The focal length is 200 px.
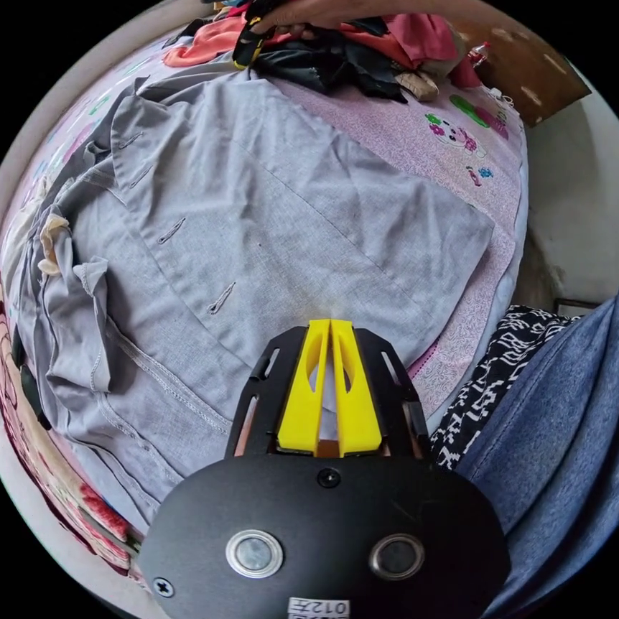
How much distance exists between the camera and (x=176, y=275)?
173 millimetres

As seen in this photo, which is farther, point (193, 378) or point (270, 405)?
point (193, 378)

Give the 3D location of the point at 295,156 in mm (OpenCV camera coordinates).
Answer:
(-17, -164, 182)

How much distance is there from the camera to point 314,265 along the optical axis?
0.18 m

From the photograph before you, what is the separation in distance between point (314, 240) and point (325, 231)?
1.4 centimetres

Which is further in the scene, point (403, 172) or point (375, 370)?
point (403, 172)

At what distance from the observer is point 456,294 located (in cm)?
19.0

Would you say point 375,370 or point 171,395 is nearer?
point 375,370

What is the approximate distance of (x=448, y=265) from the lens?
7.48 inches

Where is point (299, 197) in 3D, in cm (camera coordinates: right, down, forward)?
(-1.1, -11.0, 18.2)

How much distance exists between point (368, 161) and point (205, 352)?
26.1 centimetres

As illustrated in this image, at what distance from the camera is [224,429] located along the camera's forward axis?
6.95 inches

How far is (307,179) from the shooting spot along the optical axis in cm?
18.3

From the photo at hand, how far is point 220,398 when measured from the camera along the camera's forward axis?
175mm

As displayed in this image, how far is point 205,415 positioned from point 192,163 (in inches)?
10.60

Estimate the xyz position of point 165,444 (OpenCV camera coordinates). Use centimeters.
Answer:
(-18.0, 15.9, 17.4)

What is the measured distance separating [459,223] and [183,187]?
0.31m

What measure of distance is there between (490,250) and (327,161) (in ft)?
0.82

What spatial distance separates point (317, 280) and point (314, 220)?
58 mm

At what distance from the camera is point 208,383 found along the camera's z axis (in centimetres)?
17.5

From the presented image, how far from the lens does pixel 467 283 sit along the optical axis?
202 mm
